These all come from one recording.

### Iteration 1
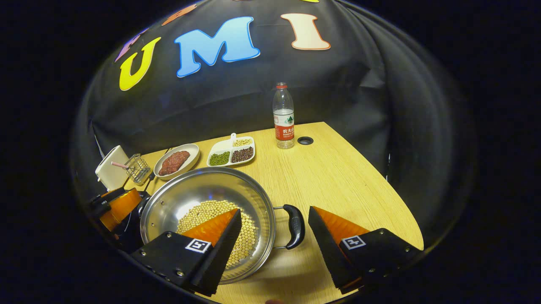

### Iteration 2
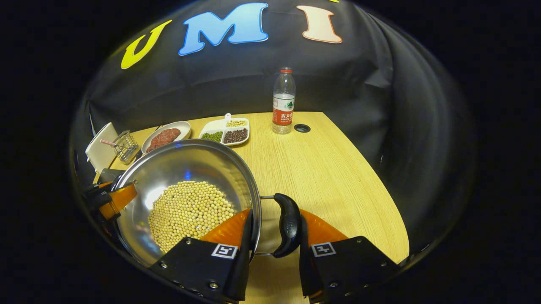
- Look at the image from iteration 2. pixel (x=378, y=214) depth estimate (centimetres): 19.6
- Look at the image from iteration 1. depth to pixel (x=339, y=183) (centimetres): 28.5
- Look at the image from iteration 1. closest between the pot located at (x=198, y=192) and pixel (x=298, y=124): pot located at (x=198, y=192)
